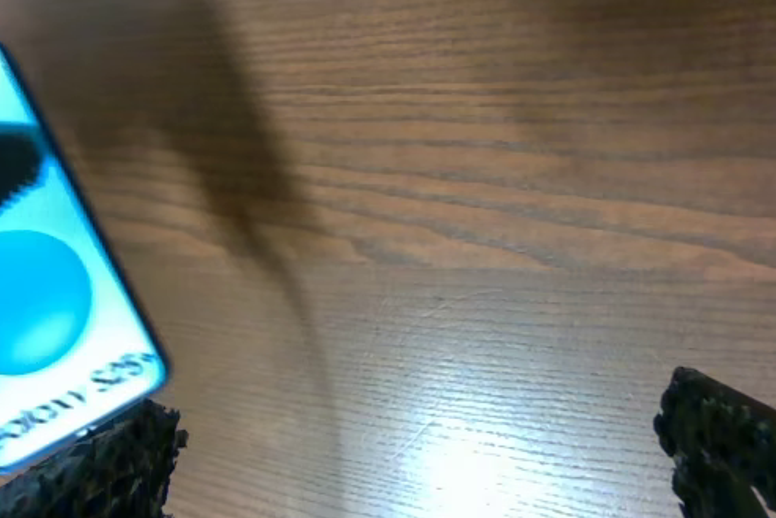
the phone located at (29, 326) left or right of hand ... left
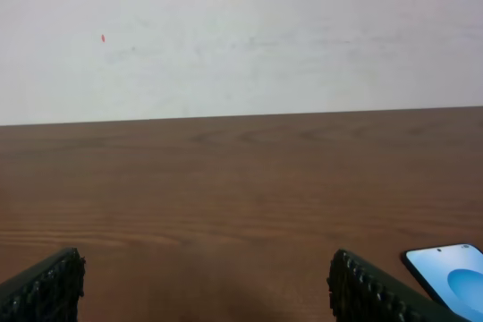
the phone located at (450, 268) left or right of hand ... right
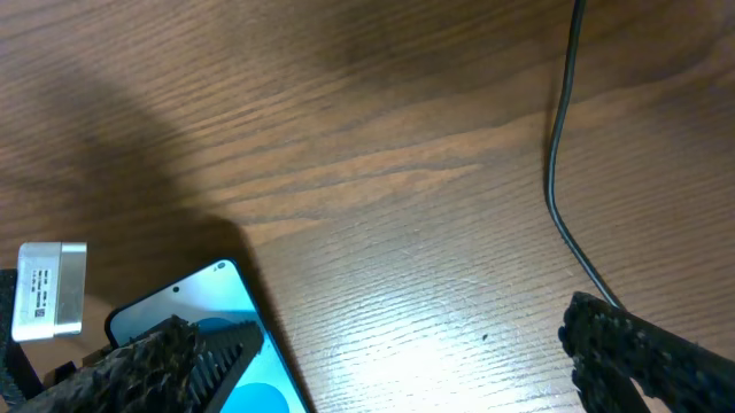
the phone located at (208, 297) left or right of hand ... left
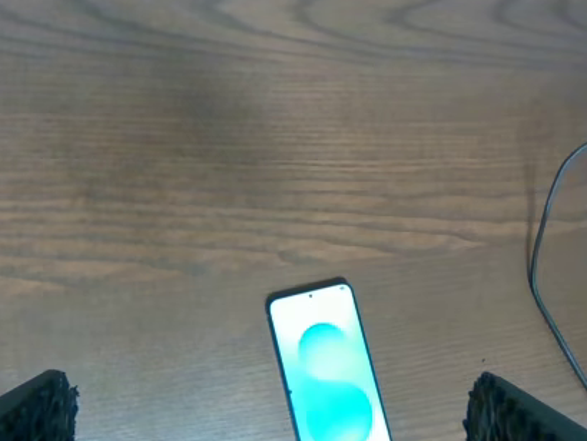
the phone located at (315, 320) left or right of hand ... right
